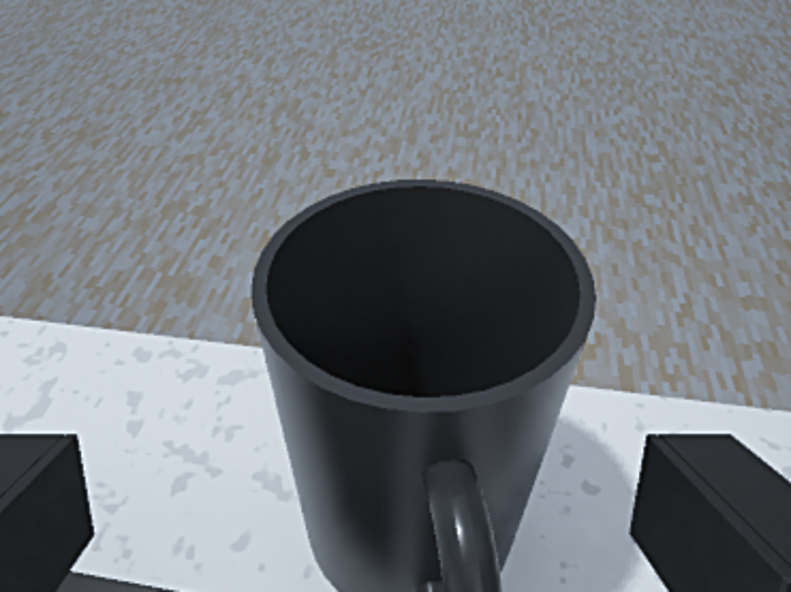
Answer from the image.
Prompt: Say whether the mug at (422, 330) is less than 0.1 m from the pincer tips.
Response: yes

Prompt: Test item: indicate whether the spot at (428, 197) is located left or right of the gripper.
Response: Right, no doubt.

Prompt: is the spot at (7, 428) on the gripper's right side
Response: no

